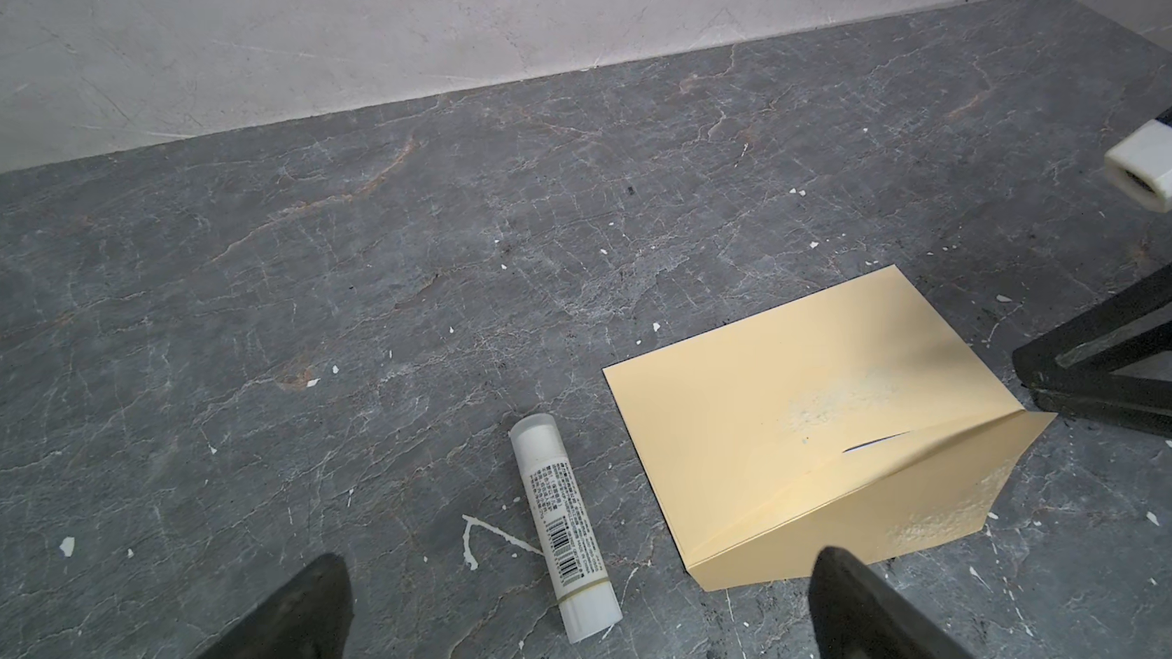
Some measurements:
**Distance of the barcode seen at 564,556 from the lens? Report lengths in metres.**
That's 0.211 metres.

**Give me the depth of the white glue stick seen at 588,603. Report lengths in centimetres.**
Its depth is about 20.1 centimetres.

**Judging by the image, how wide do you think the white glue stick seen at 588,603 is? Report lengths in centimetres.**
Just about 2.4 centimetres.

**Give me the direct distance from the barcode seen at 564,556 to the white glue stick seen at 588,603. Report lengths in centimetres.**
Straight line: 2.0 centimetres.

